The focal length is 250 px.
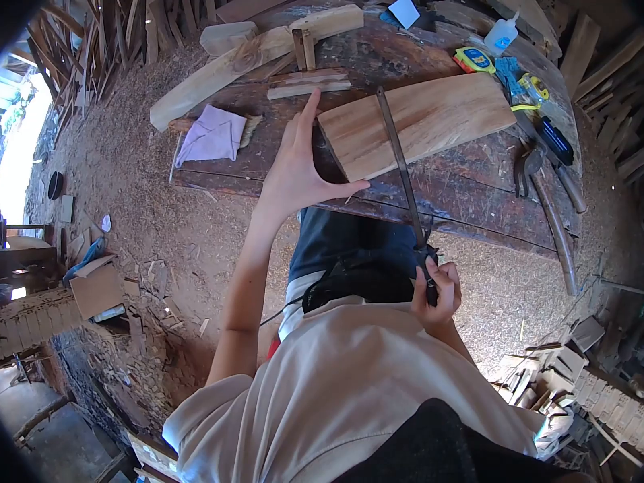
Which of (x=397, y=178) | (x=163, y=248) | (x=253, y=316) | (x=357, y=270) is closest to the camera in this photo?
(x=397, y=178)

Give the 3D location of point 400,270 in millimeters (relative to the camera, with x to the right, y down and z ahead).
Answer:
(149, 55, 451)

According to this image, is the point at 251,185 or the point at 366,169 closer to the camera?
the point at 366,169

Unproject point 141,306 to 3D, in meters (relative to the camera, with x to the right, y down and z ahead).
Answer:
(-1.192, 0.413, 1.252)

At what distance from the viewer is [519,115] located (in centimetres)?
30.8

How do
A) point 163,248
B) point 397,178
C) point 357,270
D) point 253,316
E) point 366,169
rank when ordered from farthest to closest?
point 163,248 > point 357,270 > point 253,316 > point 397,178 > point 366,169

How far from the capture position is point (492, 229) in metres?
0.320

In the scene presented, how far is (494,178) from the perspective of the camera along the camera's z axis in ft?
1.036

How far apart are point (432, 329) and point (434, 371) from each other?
97mm

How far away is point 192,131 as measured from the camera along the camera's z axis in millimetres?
309

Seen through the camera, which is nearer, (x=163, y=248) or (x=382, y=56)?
(x=382, y=56)

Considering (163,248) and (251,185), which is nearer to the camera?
(251,185)

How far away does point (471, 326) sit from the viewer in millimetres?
1186

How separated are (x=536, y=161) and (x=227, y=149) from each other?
0.489m

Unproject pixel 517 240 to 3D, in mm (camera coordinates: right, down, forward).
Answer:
(328, -3, 318)

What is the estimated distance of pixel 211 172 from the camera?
33.4 cm

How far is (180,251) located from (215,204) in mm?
339

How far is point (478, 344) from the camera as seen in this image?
3.905 ft

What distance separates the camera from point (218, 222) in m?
1.213

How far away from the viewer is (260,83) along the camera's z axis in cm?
32.5

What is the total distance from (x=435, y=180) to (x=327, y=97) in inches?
7.90

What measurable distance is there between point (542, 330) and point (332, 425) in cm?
195.2

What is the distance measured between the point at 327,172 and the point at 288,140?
0.074 m
